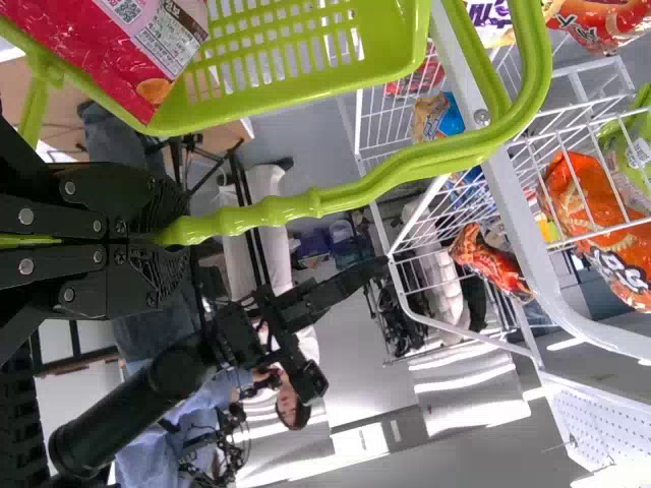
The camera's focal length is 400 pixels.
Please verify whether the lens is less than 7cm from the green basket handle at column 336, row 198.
No.
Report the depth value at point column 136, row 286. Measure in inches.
6.2in.
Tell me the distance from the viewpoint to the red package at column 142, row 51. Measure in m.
0.217m.
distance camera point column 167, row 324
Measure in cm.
123.2cm.
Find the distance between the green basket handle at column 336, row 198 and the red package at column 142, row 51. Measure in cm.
14.6cm.
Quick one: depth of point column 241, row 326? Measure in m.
0.530m.
